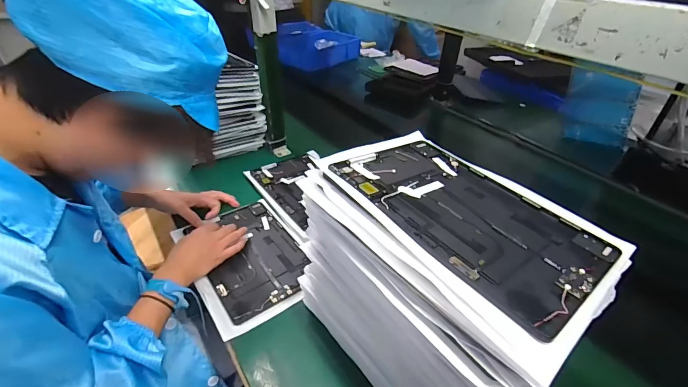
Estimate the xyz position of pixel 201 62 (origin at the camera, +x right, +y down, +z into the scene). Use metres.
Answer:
(-0.179, -0.167, 0.436)

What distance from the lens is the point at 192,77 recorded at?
437 millimetres

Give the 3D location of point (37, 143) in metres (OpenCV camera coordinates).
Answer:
(-0.361, -0.060, 0.414)

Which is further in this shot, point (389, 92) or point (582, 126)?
point (389, 92)

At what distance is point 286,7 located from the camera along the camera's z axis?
2157 millimetres

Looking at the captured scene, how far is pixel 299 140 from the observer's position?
1052 millimetres

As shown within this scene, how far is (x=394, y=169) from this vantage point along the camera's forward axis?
1.301 ft

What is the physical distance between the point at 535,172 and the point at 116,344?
3.779ft

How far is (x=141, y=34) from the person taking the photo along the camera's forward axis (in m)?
0.387

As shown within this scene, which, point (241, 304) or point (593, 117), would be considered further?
point (593, 117)

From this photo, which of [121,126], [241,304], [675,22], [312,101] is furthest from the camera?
[312,101]

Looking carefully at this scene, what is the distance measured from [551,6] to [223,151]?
78.5 centimetres

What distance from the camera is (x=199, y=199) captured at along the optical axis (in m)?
0.722

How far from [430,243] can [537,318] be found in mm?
94

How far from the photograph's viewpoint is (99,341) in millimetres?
487

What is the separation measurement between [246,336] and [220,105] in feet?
1.819

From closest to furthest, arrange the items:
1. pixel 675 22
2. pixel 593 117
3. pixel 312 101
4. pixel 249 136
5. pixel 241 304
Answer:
pixel 675 22 < pixel 241 304 < pixel 249 136 < pixel 593 117 < pixel 312 101

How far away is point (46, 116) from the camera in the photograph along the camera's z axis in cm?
40.2

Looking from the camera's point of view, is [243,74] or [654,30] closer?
[654,30]

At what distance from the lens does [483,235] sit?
1.062ft

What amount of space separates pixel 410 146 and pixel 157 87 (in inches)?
12.77

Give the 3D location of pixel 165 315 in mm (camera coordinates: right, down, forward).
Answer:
(-271, 186, 537)

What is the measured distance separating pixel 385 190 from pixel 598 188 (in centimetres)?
90.5
